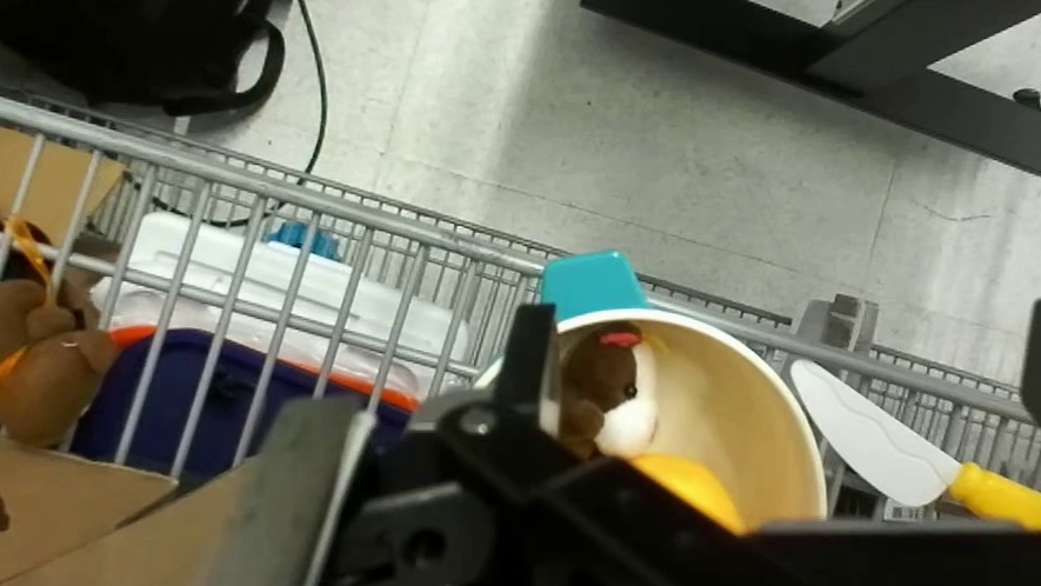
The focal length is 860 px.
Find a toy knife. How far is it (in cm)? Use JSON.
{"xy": [895, 459], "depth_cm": 33.3}
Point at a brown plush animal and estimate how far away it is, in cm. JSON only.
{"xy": [598, 383], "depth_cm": 28.4}
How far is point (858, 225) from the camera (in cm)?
108.0
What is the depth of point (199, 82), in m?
0.897
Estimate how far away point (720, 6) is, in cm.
97.5
